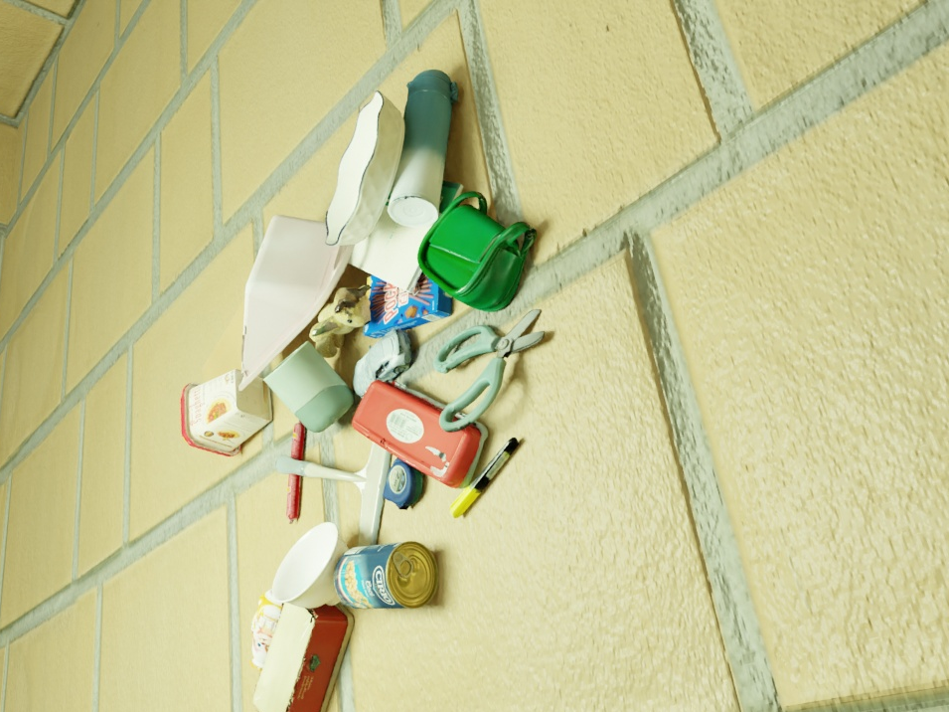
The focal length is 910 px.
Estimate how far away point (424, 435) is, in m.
1.077
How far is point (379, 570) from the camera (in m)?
1.038
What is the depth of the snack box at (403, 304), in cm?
119.4
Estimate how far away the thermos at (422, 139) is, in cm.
117.2
